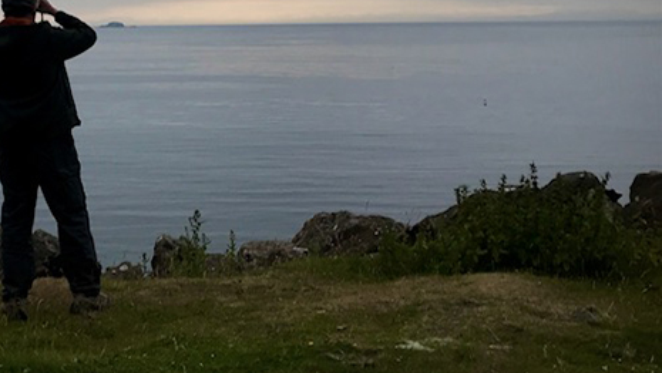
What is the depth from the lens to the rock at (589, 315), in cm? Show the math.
Edges: (573, 311), (604, 319)
True size across the view ≈ 28.8 cm
Apparent size = √((604 − 573)² + (319 − 311)²) = 32 px
Focal length ≈ 990 px
Depth = focal length × true size ÷ apparent size = 990 × 28.8 ÷ 32 = 891.0 cm
